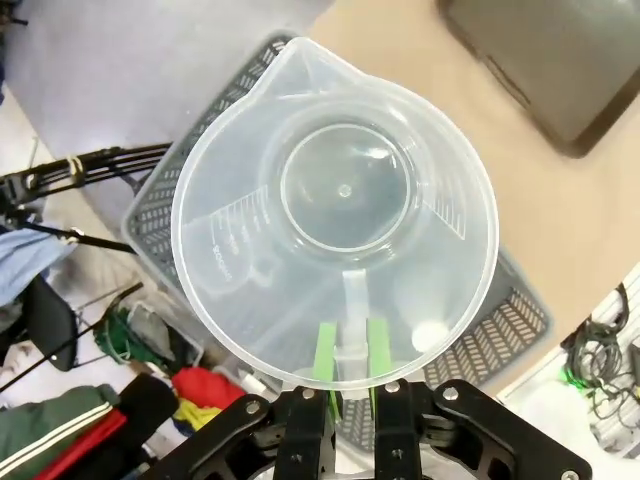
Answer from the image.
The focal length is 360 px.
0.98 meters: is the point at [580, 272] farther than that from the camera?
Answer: No
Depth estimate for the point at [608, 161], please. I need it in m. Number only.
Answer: 0.40
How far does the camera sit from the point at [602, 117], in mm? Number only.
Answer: 376
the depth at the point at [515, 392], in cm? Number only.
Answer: 66
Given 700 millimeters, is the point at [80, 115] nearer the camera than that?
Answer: No
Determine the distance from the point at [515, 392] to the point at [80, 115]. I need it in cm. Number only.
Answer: 210
